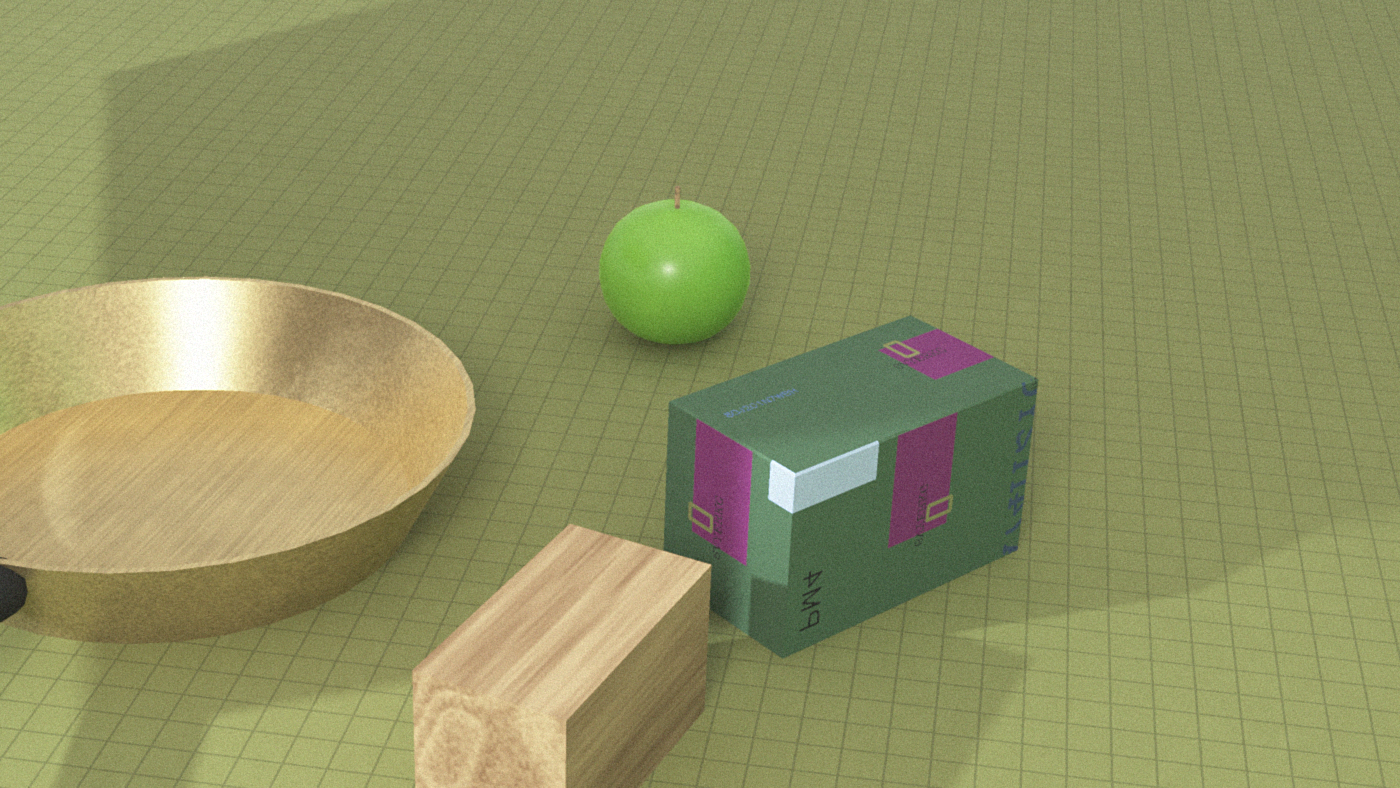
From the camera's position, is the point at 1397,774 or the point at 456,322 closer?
the point at 1397,774

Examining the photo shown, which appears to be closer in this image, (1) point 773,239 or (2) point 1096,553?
(2) point 1096,553

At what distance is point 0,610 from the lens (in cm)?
75.0

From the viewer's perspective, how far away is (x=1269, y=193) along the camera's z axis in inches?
48.04

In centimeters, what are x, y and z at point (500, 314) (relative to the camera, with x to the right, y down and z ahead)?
(-9.4, -3.7, 104.9)

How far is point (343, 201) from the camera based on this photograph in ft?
3.809

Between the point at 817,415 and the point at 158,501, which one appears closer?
the point at 817,415

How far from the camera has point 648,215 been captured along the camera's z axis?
3.290 ft

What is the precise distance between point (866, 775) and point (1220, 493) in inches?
10.02

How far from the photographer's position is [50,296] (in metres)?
0.944

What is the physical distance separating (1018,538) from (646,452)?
16.3 centimetres

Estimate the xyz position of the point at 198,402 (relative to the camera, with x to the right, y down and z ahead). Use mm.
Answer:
(-214, 4, 952)

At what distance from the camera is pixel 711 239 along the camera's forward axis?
39.19 inches

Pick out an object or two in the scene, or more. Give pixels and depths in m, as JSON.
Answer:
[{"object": "block", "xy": [568, 671], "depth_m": 0.689}]

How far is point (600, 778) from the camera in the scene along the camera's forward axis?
702 mm

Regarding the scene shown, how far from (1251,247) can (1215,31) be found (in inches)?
14.14

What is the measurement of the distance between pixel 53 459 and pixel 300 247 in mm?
235

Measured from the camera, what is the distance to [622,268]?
99.6cm
